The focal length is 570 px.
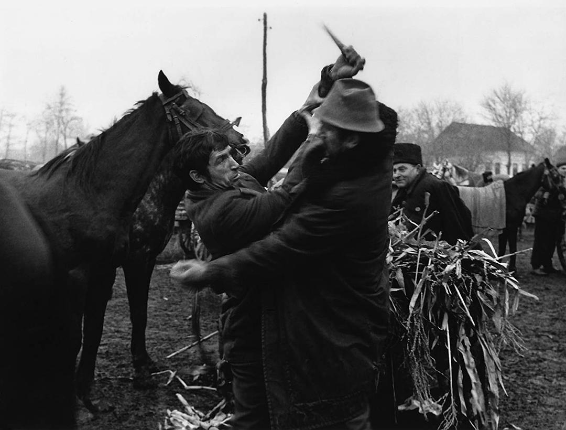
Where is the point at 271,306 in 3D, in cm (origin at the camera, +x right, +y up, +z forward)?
(-4, -35, 217)

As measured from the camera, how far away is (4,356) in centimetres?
308

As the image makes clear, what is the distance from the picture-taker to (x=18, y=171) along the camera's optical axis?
367 cm

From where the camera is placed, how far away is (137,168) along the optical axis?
3840 mm

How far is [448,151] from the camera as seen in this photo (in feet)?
134

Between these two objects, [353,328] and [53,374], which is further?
[53,374]

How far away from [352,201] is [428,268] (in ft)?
5.55

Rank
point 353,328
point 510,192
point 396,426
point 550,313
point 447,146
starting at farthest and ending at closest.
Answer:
point 447,146, point 510,192, point 550,313, point 396,426, point 353,328

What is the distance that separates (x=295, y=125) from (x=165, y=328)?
4495 mm

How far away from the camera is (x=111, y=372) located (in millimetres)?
5109

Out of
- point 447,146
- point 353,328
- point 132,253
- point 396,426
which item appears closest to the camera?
point 353,328

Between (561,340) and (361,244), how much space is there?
5.11m

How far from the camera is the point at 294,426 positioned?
6.87 feet

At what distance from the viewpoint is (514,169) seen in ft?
114

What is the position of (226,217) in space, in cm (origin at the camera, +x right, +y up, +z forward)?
(-21, -1, 212)

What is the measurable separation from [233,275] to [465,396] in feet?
7.02

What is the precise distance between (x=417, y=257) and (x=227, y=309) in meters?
1.64

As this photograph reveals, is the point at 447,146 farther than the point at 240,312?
Yes

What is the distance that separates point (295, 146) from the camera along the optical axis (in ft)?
9.44

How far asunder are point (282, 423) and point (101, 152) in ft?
7.75

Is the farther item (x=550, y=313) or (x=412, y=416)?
(x=550, y=313)

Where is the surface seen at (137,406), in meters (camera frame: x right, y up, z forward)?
(-1.09, -1.43, 4.30)

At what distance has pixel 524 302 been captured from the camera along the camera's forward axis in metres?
8.38
